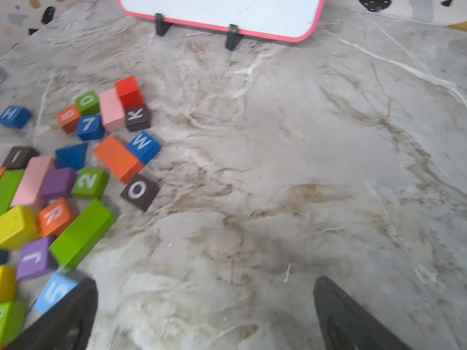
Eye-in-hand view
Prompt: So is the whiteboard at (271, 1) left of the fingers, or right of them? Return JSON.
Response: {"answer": "right"}

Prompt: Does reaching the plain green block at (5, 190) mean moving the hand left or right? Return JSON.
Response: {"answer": "left"}

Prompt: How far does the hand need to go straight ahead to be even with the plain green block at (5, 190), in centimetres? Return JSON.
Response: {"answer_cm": 15.3}

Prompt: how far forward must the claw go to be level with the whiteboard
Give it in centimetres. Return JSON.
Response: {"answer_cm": 30.3}

